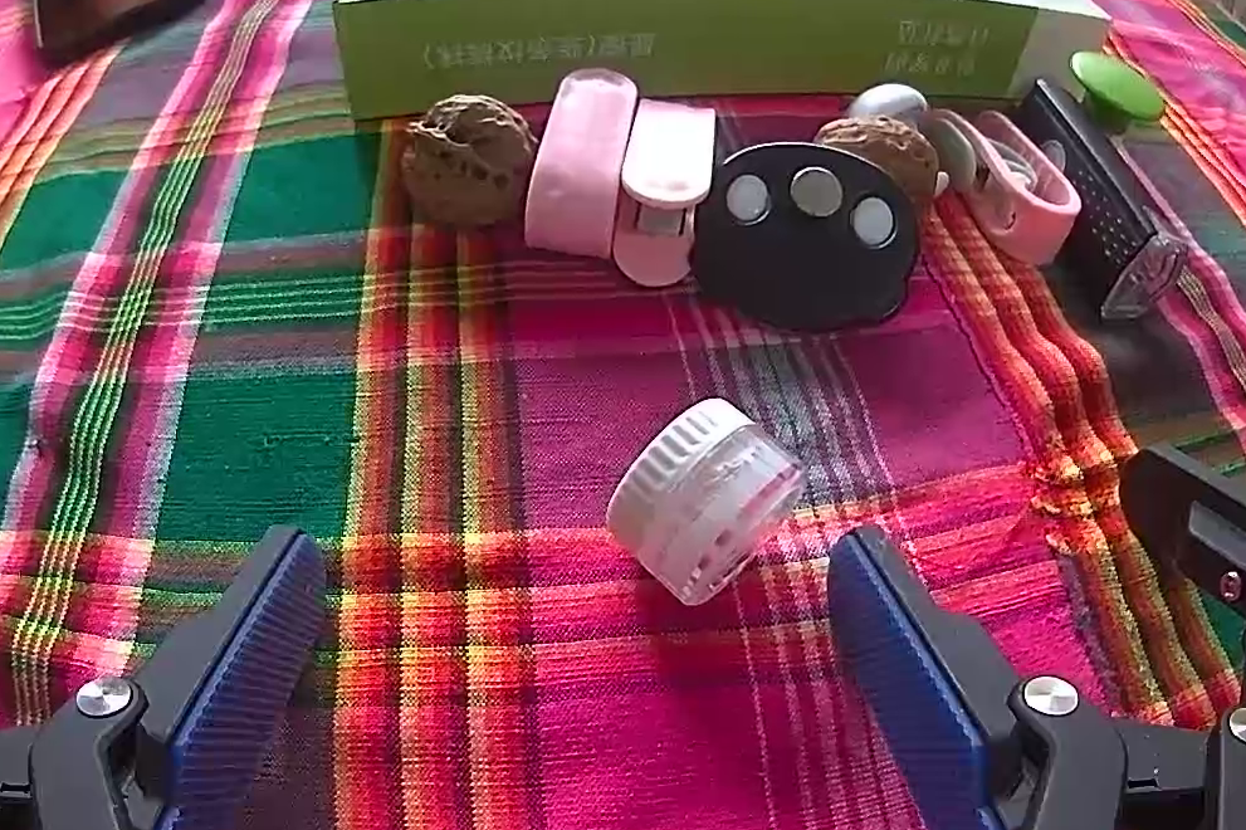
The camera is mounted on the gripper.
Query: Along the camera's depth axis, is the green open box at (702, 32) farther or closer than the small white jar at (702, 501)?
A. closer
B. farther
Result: B.
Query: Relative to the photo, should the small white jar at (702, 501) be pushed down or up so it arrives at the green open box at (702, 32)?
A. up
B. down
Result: A.
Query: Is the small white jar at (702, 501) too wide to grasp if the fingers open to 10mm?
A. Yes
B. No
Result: A.
